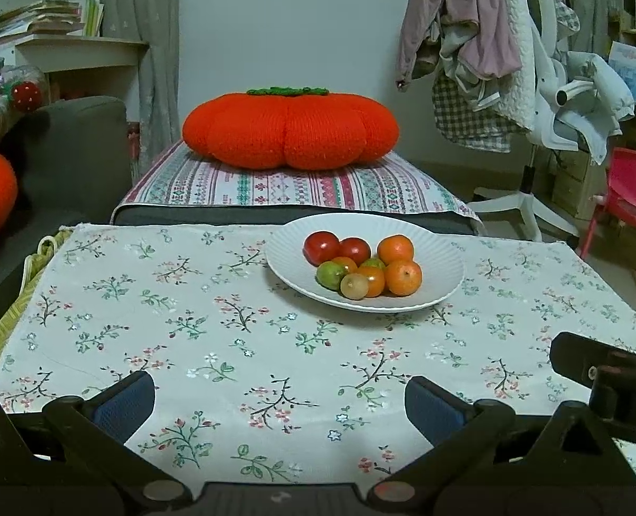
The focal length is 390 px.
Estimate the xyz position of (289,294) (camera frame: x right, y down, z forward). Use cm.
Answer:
(-2.9, 3.7, 39.5)

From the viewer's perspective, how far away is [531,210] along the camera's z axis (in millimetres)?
1376

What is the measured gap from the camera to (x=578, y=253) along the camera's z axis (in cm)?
131.6

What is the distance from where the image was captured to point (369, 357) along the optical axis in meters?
0.320

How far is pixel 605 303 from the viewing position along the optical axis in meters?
0.431

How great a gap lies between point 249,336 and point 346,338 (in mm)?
85

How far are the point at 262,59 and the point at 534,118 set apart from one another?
1.290 m

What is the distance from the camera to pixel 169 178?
0.545 metres

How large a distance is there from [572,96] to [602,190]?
0.964 m

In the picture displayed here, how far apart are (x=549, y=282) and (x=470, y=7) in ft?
2.913

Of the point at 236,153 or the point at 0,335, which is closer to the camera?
the point at 0,335

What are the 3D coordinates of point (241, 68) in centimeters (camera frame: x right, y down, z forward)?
(-36.0, -95.0, 176.9)

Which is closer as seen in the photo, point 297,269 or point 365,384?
point 365,384

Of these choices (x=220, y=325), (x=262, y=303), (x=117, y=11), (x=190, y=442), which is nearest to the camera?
(x=190, y=442)

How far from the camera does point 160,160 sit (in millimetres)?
687

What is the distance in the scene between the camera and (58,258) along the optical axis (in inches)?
14.84

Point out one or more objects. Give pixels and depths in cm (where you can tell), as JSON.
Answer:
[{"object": "fruits", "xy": [361, 265]}, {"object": "white plate", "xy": [439, 254], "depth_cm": 42.8}, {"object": "worktop", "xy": [187, 327], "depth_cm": 33.6}]

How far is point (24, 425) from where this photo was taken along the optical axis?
0.221 feet
